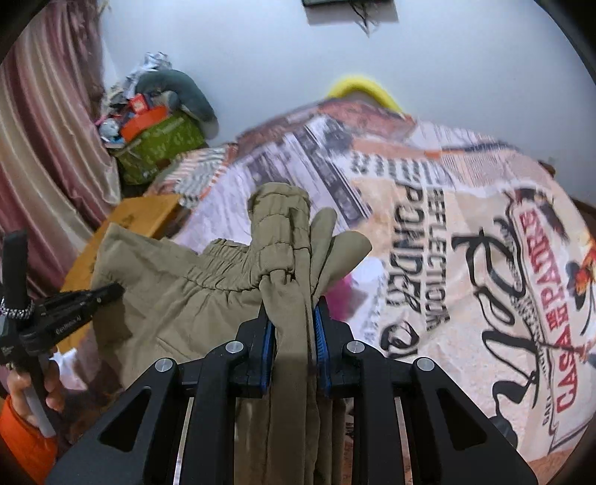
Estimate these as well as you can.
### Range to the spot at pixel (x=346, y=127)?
0.348 m

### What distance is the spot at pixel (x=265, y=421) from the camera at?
0.077 m

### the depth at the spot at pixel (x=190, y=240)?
0.345 m

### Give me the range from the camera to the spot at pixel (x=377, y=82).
0.844 m

